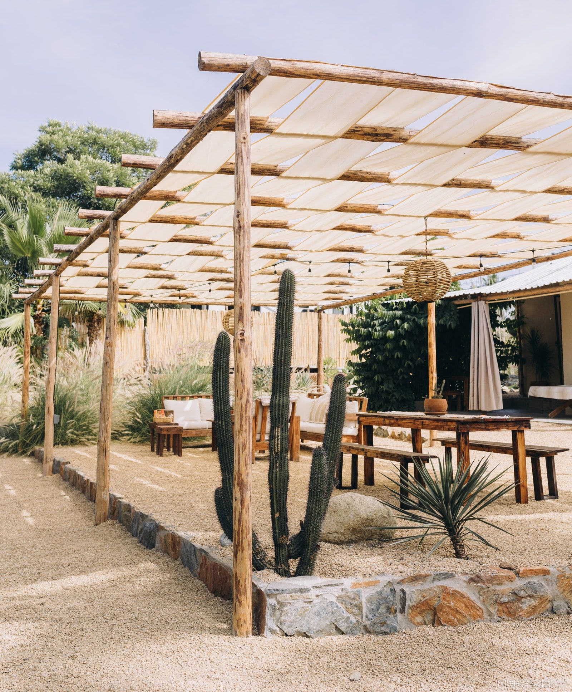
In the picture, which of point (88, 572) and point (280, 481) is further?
point (88, 572)

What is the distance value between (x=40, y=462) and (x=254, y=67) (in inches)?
269

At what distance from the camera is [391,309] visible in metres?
12.6

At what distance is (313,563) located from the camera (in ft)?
9.67

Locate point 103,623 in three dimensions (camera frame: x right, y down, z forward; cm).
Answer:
(-84, 127, 281)

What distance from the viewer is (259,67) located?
104 inches

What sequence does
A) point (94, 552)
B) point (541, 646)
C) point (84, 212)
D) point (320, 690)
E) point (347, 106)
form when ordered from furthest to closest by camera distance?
point (84, 212) → point (94, 552) → point (347, 106) → point (541, 646) → point (320, 690)

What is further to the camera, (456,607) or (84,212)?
(84,212)

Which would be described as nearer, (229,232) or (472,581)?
(472,581)

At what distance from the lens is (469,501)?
11.1ft

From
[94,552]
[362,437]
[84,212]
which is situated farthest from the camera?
[362,437]

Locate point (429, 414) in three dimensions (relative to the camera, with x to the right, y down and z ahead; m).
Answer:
(1.25, 0.59, 5.32)

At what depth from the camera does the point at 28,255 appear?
11.5 meters

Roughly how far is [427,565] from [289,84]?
253cm

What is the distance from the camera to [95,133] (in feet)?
69.8

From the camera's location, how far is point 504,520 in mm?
4133

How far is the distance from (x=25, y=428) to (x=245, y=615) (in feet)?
23.4

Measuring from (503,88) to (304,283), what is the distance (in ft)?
19.8

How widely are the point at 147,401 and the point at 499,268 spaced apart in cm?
544

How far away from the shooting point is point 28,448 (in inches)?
346

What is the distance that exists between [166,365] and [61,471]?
11.0ft

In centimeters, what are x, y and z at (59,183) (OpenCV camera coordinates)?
(-735, -529, 1992)

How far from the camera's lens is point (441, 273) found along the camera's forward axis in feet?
19.9
